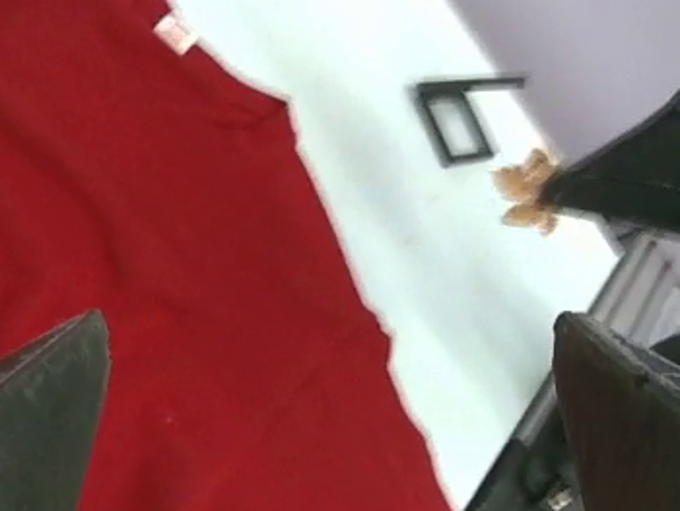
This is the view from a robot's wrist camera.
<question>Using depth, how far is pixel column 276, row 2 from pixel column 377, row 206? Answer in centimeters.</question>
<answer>The distance separating pixel column 276, row 2 and pixel column 377, row 206 is roughly 18.3 cm.</answer>
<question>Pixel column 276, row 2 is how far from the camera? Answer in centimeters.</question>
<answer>Relative to the camera, pixel column 276, row 2 sits at a depth of 60.1 cm.</answer>
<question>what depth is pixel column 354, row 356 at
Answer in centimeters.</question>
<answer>The z-distance from the camera to pixel column 354, row 356 is 50.8 cm.</answer>
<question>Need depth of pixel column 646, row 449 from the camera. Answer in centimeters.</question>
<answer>From where the picture was taken, pixel column 646, row 449 is about 10.5 cm away.</answer>
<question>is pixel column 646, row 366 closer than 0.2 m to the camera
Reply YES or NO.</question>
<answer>YES</answer>
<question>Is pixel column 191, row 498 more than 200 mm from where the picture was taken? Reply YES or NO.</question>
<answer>YES</answer>
